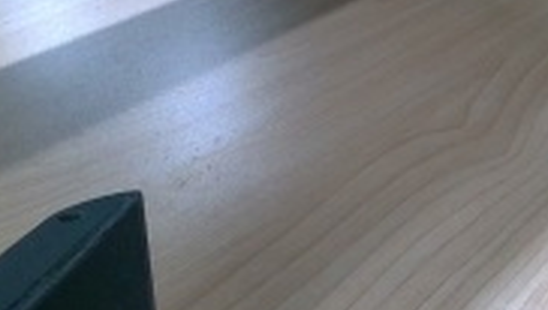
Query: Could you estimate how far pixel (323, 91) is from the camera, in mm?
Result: 276 mm.
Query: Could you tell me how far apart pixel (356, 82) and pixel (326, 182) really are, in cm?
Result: 6.7 cm.
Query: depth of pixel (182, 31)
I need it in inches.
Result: 12.8 in.
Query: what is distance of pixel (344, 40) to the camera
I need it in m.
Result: 0.312 m.
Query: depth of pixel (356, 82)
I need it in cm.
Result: 28.0 cm.
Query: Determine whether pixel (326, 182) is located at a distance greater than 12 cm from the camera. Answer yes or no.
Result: Yes.
